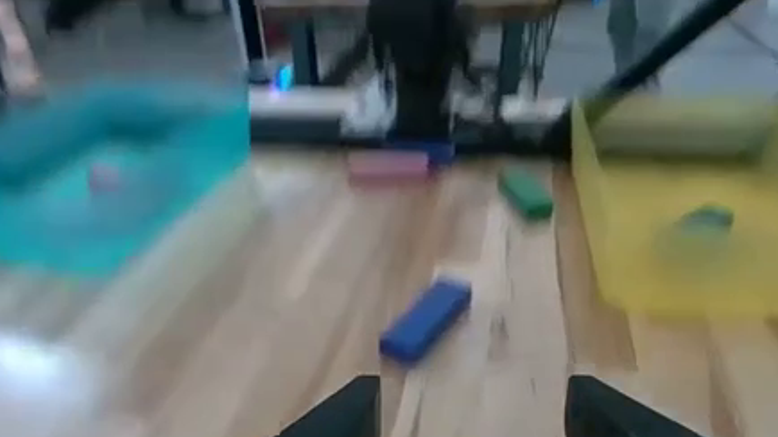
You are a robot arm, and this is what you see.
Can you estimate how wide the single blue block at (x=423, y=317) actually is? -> 2.8 cm
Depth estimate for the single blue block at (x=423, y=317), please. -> 35.5 cm
